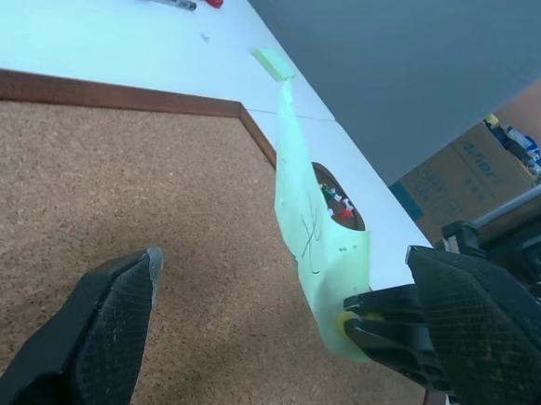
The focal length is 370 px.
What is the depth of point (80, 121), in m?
0.18
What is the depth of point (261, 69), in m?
0.48
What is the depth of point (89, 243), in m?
0.15
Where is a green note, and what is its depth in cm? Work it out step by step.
Position in the image: (270, 58)
Opposite edges: (262, 49), (287, 77)
Size in the image = √((287 - 262)² + (77 - 49)²) = 38 px
Real size ≈ 5.2 cm
Distance = focal length × real size / size in the image = 370 × 5.2 / 38 = 50.6 cm
